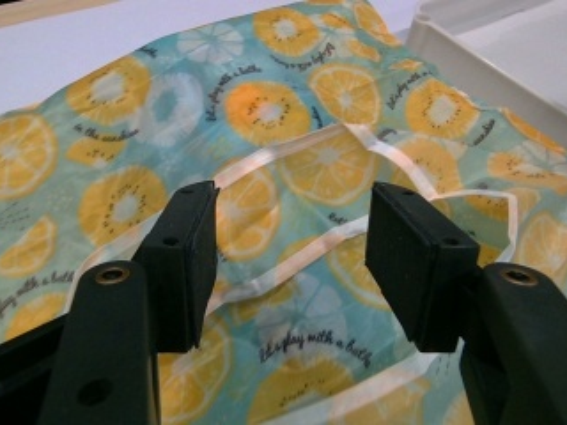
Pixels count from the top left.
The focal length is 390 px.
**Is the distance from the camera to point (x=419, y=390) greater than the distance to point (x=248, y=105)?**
no

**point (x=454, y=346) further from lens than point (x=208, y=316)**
no

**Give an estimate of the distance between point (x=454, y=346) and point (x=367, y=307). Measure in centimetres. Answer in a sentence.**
Point (x=367, y=307) lies at a distance from point (x=454, y=346) of about 9 cm.

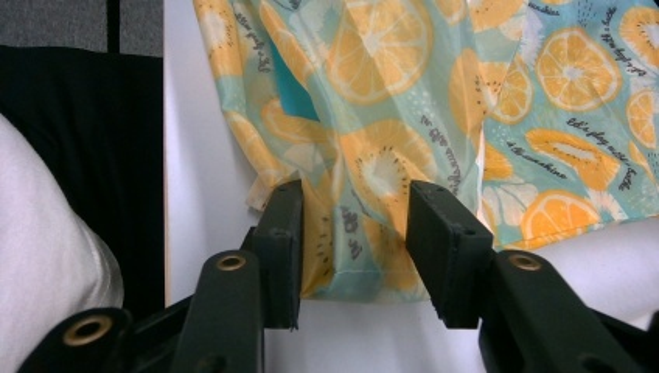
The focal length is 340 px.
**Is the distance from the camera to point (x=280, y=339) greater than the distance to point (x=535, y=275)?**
yes

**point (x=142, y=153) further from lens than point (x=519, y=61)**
yes

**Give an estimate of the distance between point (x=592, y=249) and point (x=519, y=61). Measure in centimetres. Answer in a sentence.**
Point (x=519, y=61) lies at a distance from point (x=592, y=249) of about 12 cm.

